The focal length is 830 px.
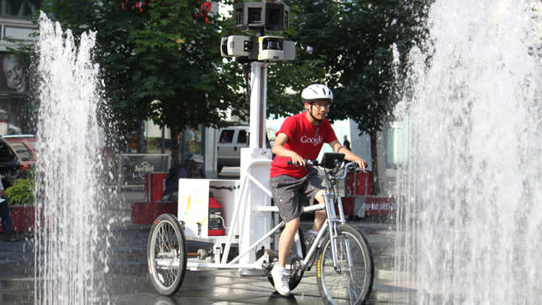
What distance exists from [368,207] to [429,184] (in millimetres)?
3543

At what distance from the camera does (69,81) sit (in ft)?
33.1

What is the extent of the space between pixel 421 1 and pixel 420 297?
1632cm

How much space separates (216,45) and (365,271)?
13106 millimetres

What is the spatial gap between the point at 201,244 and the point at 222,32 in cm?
770

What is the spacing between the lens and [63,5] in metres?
18.4

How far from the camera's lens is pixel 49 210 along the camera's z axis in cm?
1345

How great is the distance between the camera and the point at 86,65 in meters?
16.1

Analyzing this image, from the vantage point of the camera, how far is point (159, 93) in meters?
17.7

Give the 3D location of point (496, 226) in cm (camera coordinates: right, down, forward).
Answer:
(212, 70, 782)

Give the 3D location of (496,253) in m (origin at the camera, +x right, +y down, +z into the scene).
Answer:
(2.03, 0.90, 7.47)

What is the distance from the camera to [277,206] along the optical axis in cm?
703

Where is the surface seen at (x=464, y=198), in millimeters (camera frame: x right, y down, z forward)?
(2806, 671, 12023)

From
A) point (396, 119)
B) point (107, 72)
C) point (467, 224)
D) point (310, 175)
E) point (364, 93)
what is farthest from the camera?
point (396, 119)

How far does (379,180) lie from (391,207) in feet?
27.6

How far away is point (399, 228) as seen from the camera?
16.5 metres

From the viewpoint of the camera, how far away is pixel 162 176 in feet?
57.3

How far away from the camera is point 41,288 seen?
7758mm

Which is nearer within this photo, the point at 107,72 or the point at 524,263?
the point at 524,263

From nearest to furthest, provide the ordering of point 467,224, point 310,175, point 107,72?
point 310,175
point 467,224
point 107,72

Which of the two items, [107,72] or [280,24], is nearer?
[280,24]

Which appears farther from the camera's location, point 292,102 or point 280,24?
point 292,102

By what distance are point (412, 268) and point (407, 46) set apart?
13.7 metres
